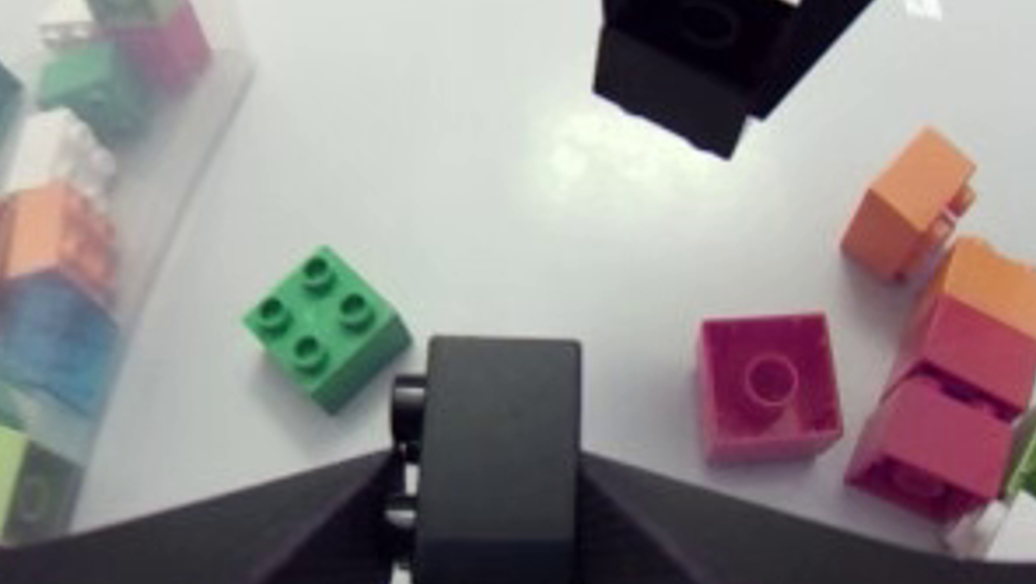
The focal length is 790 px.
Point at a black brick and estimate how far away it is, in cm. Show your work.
Location: (498, 456)
Edges: (418, 462), (579, 469)
Apparent size = sqrt((579 - 418)^2 + (469 - 462)^2) = 161 px
Physical size: about 2.0 cm
Distance from the camera = focal length * physical size / apparent size = 790 * 2.0 / 161 = 9.8 cm
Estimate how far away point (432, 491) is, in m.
0.10
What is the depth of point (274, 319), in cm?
20.1
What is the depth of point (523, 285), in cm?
22.2
